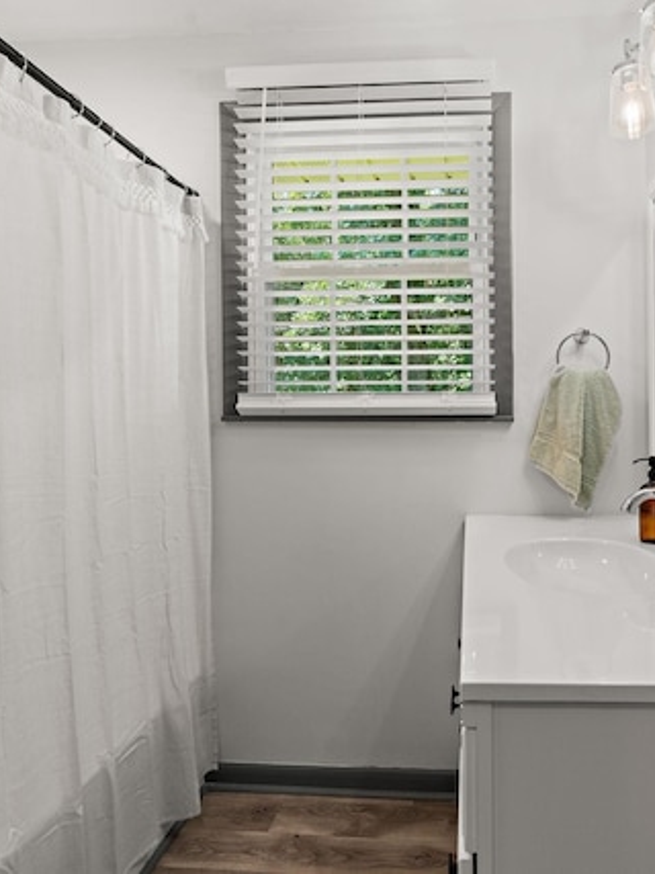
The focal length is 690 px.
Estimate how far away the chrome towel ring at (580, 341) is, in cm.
208.4
